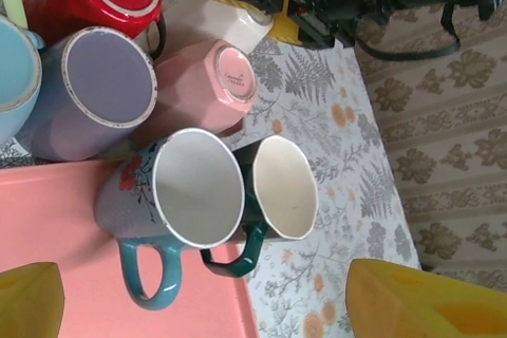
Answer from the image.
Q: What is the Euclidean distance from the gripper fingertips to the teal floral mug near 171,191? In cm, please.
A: around 22.9cm
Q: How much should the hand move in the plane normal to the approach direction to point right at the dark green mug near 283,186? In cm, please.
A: 7.4cm to the right; 13.3cm down
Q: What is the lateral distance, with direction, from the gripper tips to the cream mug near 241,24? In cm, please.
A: 3.6cm to the right
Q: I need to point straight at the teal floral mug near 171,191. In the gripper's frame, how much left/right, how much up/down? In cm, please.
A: 2.2cm to the left; 11.3cm down
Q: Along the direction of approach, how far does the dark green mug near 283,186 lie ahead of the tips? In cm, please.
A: around 23.5cm
